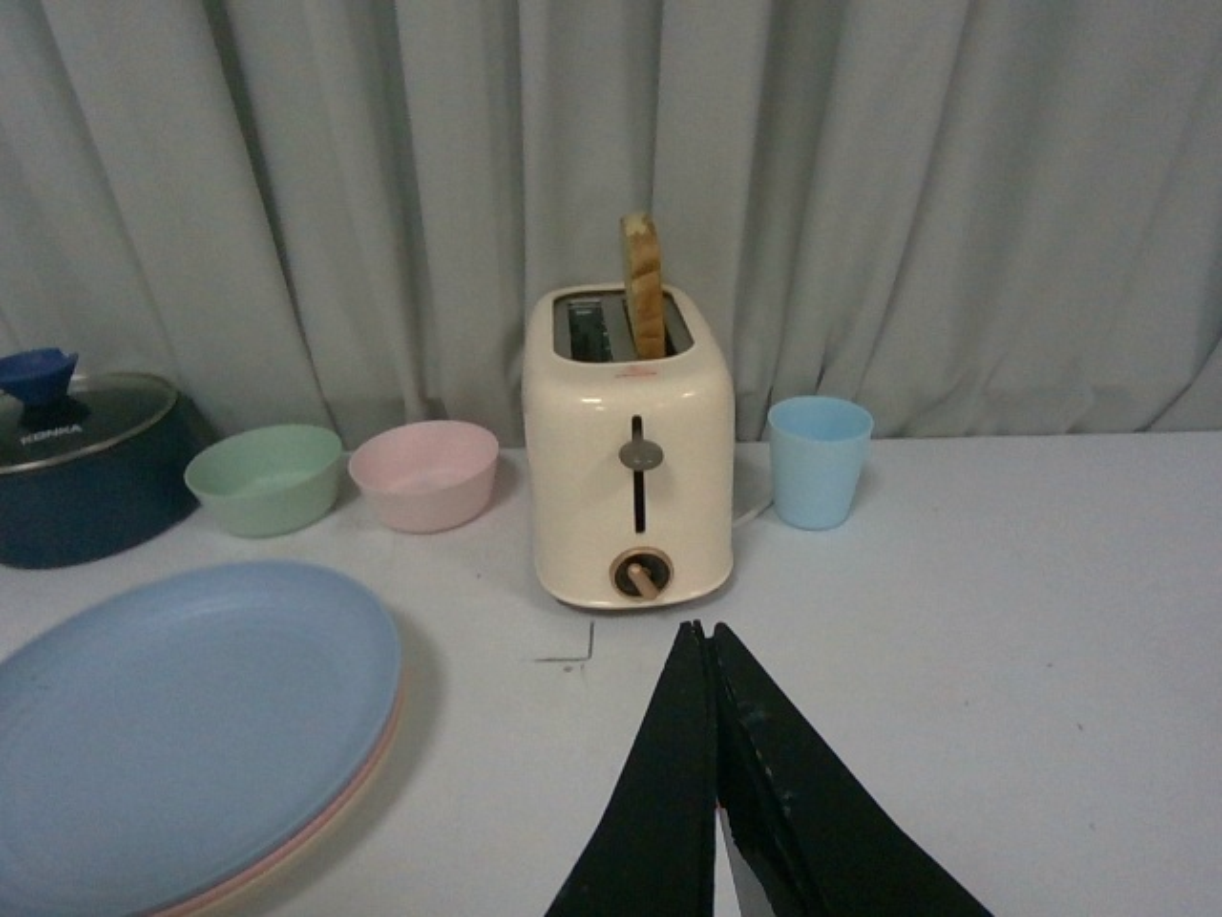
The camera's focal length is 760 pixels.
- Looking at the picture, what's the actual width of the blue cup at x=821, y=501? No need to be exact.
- approx. 7 centimeters
